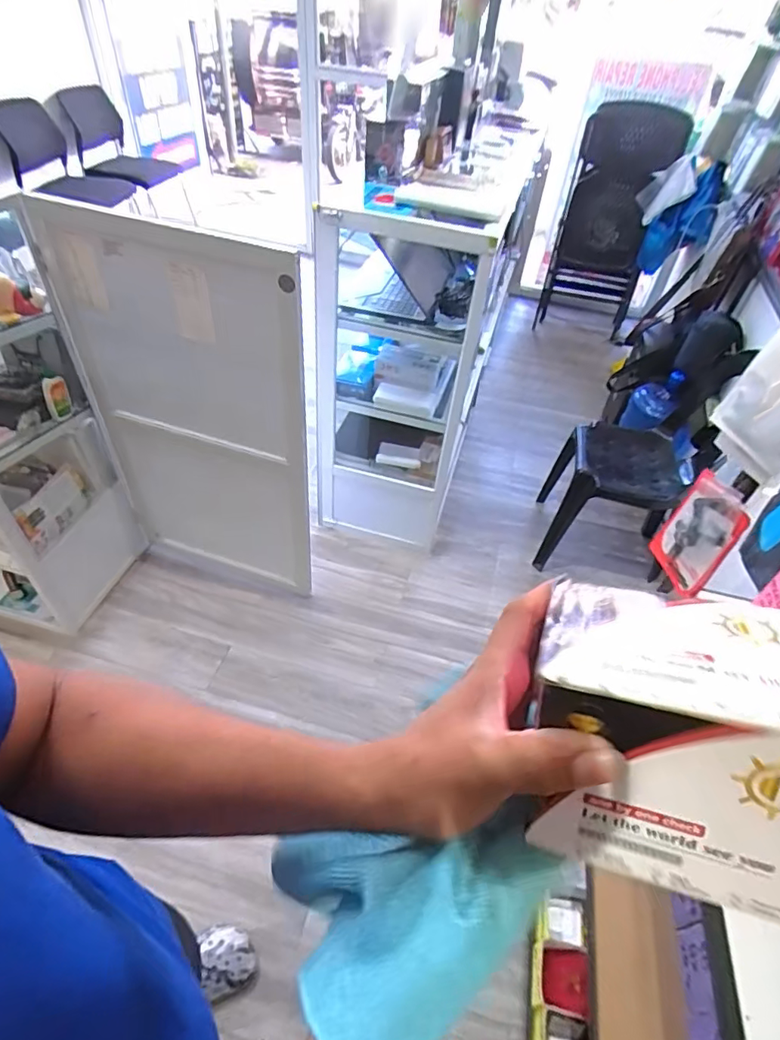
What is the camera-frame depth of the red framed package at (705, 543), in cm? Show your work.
Edges: (732, 490), (659, 587)
Real span parallel to the image plane ≈ 16.1 cm
Span in pixels = sqrt((732 - 659)^2 + (587 - 490)^2) = 121 px
Focal length ≈ 530 px
Depth = focal length * real span / span in pixels = 530 * 16.1 / 121 = 70.5 cm
